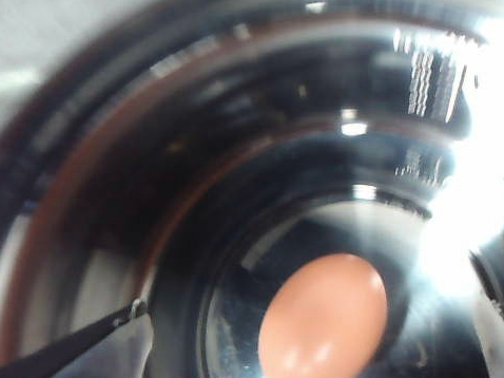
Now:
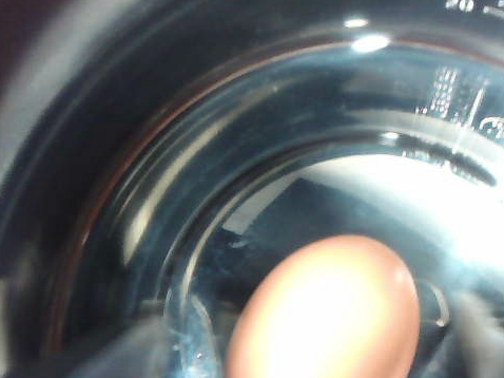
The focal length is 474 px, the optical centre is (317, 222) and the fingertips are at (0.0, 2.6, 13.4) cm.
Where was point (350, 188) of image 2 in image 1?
[339, 225]
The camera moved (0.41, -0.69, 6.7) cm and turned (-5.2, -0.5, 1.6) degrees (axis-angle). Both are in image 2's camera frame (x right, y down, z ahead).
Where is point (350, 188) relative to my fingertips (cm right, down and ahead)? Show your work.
Same point in image 1: (339, 225)
Lens distortion: small
With the camera's turn undone = (339, 225) rotated by (5.2, 0.5, -1.6) degrees = (343, 181)
Shift in x = 343 - 350 = -7 px, too small to triangulate
Estimated depth: about 17.6 cm
Right of the camera = (x - centre x) * depth / focal length = (350 - 317) * 17.6 / 474 = 1.2 cm
Down from the camera = (y - centre y) * depth / focal length = (188 - 222) * 17.6 / 474 = -1.3 cm
From the fingertips = (right, down, depth) - fingertips = (1.2, -1.3, 17.6) - (0.0, 2.6, 13.4) = (1.2, -3.9, 4.2) cm
Between the fingers? no
